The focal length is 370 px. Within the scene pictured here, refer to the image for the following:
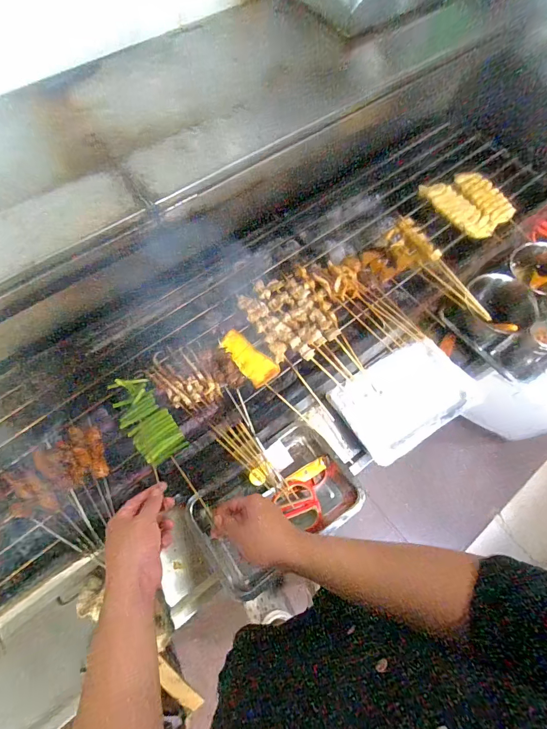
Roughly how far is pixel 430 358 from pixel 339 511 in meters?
0.41

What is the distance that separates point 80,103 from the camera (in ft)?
2.16

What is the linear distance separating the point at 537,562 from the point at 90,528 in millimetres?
1783

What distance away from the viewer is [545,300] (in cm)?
86.5

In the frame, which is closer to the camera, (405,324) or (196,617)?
(405,324)

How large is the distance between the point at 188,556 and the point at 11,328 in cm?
54.2

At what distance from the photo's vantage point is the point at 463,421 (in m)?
1.75

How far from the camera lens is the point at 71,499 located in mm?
563

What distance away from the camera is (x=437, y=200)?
819 mm

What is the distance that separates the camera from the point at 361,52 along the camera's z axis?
0.80 m

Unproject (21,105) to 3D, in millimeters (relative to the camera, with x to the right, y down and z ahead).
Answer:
(-425, -435, 630)

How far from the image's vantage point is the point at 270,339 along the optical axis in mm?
674

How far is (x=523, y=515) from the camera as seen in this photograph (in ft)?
5.13

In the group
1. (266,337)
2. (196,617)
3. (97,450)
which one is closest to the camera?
(97,450)

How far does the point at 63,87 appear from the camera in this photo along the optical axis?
26.54 inches

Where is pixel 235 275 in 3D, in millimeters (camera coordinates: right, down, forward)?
(-84, -198, 835)

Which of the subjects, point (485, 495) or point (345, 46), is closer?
point (345, 46)

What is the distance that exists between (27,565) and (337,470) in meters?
0.55

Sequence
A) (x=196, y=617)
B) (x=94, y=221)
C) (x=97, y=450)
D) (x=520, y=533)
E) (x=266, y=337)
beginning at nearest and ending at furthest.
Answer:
(x=94, y=221), (x=97, y=450), (x=266, y=337), (x=196, y=617), (x=520, y=533)

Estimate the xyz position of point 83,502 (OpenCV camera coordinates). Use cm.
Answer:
(-28.6, 20.8, 56.3)

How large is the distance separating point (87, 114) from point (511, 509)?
192.9 centimetres

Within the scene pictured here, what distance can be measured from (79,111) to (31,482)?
2.035 feet

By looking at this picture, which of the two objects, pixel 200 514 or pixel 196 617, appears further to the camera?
pixel 196 617
